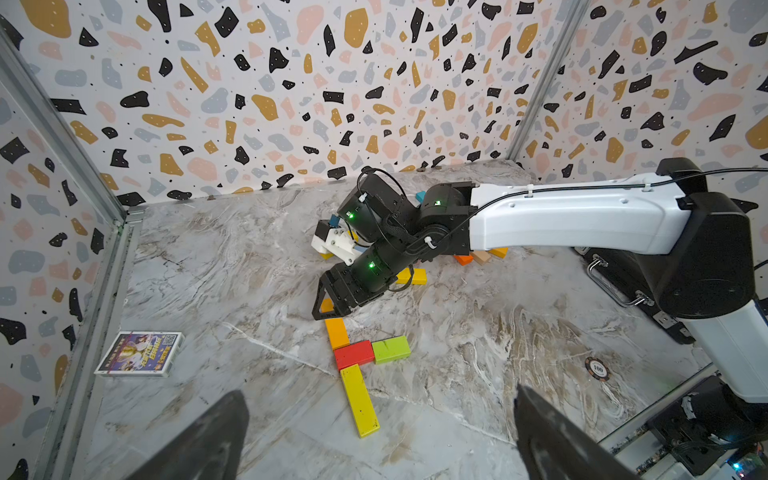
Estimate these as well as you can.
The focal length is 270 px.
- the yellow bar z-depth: 15.3 in
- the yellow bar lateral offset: 1.2 in to the left
